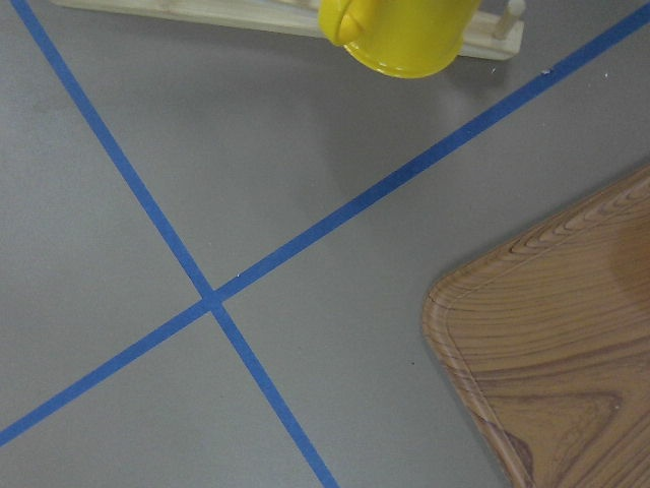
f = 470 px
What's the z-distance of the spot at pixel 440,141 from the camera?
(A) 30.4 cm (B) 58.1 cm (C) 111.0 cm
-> (A) 30.4 cm
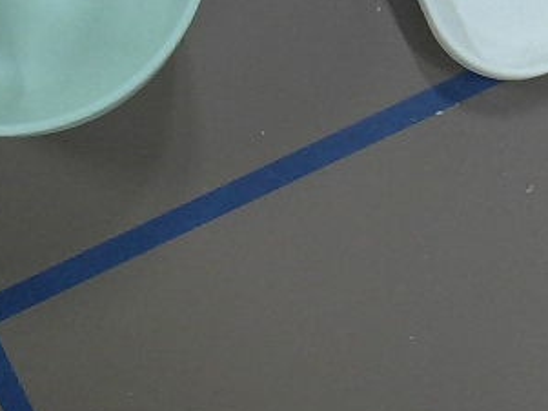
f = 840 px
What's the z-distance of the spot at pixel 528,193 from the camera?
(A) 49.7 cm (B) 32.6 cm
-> (B) 32.6 cm
